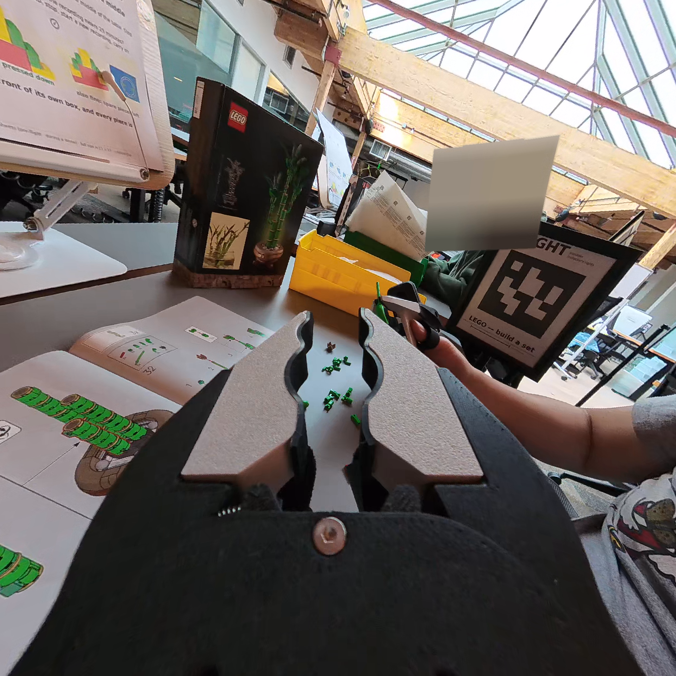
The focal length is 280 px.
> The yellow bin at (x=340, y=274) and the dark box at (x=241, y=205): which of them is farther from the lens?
yellow bin
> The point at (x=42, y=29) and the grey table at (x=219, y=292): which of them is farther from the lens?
grey table at (x=219, y=292)
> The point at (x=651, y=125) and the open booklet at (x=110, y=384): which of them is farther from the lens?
point at (x=651, y=125)
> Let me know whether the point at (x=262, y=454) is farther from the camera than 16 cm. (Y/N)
N.
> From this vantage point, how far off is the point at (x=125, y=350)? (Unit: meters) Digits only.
0.269
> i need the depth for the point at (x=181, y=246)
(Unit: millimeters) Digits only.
435
